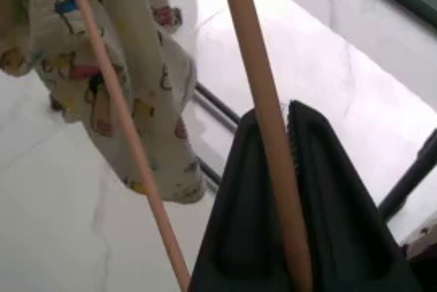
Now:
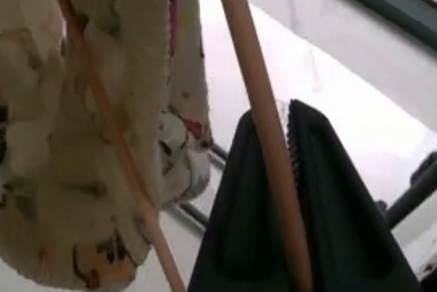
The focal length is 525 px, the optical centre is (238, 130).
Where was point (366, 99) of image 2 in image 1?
[397, 94]
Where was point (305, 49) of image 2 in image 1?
[342, 44]
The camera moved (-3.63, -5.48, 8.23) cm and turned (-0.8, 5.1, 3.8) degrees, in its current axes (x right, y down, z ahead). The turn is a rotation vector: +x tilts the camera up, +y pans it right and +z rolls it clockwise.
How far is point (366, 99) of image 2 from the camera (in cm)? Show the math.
Same point in image 1: (397, 94)
Lens distortion: small
With the camera's turn undone = (397, 94) rotated by (0.8, -5.1, -3.8) degrees = (344, 79)
Disparity in x = 344 - 366 = -22 px
Pixels from centre = 344 - 238 = 106 px
Depth = (focal length * move right - pixels from centre * move ahead) / disparity = (525 * (-3.63) - 106 * 8.23) / (-22) = (-1905.75 - 872.38) / (-22) = -2778.13 / (-22) = 126.3 cm
